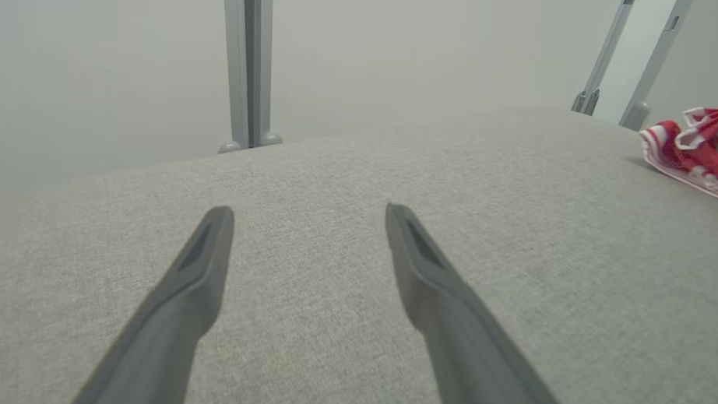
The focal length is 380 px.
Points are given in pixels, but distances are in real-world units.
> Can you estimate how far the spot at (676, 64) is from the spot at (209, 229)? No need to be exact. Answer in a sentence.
I'd say 125 cm.
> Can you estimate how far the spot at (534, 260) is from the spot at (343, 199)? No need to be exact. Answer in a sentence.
I'd say 11 cm.
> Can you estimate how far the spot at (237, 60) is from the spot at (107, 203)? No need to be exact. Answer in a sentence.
I'd say 36 cm.
